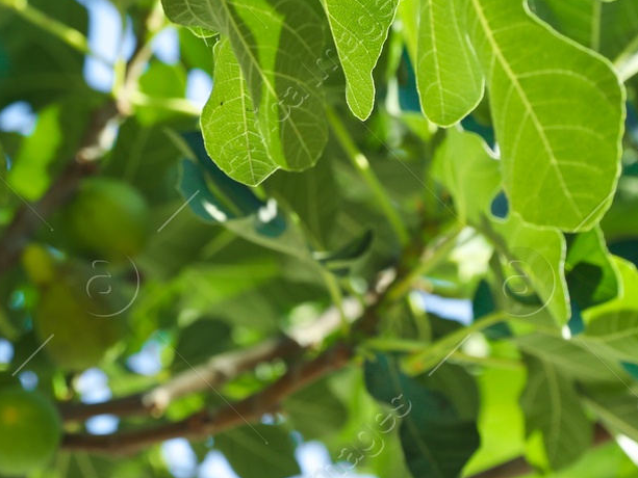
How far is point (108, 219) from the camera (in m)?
1.170
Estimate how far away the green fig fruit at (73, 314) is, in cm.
117.4
